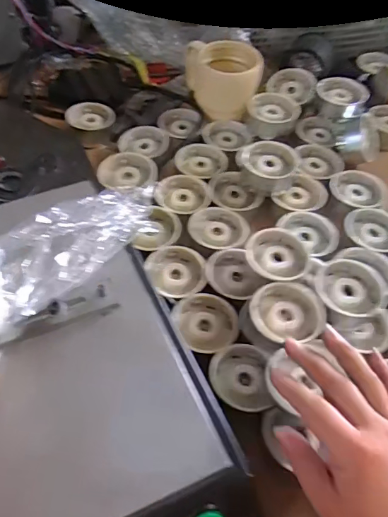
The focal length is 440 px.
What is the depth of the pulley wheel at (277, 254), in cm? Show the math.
Endpoints: (245, 254), (309, 254)
True span ≈ 7.0 cm
Span in the image = 309 - 245 = 64 px
Distance from the camera = focal length × true span / span in the image = 440 × 7.0 / 64 = 48.1 cm
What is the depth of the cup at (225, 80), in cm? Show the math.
Endpoints: (225, 39), (225, 120)
True span ≈ 12.0 cm
Span in the image = 120 - 39 = 81 px
Distance from the camera = focal length × true span / span in the image = 440 × 12.0 / 81 = 65.2 cm
